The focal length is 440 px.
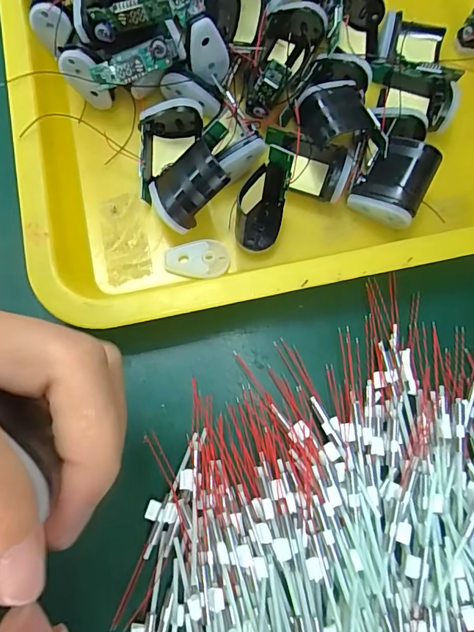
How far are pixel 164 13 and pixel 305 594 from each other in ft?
0.947

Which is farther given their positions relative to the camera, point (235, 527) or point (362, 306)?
point (362, 306)

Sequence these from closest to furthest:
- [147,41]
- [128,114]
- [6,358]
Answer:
[6,358], [147,41], [128,114]

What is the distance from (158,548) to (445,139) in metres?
0.274

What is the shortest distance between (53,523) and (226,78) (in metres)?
0.250

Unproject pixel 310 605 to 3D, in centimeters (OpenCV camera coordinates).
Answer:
(3.1, 12.3, 18.5)

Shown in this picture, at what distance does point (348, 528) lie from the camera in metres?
0.198

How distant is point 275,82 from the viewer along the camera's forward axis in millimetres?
227

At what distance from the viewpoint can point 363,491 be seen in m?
0.201

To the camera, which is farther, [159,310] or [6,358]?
[159,310]

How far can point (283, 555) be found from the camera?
190mm

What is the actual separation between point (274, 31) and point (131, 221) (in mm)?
156

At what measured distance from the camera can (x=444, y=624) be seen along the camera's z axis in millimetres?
186

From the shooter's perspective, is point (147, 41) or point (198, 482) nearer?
point (198, 482)

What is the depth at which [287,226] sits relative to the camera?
0.246 m

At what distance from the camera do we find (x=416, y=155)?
9.08 inches

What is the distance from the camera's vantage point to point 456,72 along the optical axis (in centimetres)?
26.6

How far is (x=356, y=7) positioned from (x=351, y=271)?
0.183 metres

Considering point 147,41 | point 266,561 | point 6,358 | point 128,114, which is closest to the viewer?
point 6,358

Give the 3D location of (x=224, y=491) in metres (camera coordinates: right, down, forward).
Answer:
(-0.006, 0.084, 0.210)

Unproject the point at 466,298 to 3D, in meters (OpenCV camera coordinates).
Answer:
(0.126, -0.010, 0.240)

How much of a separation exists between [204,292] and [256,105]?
0.396 ft

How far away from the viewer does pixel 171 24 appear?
236mm
